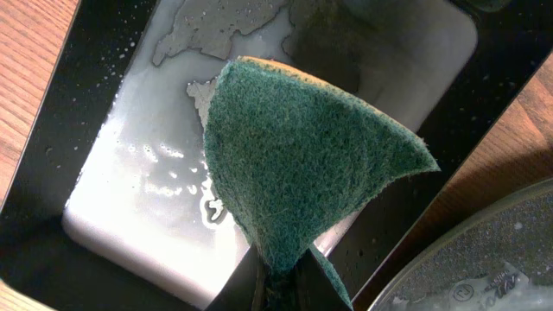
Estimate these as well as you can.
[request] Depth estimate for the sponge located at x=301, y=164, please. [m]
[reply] 0.077 metres
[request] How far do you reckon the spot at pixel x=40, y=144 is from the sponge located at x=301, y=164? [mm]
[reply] 145 millimetres
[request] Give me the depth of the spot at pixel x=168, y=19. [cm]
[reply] 16.0 centimetres
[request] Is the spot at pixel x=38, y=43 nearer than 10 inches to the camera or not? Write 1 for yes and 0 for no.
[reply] 1
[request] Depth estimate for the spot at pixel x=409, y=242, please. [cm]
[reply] 18.8 centimetres
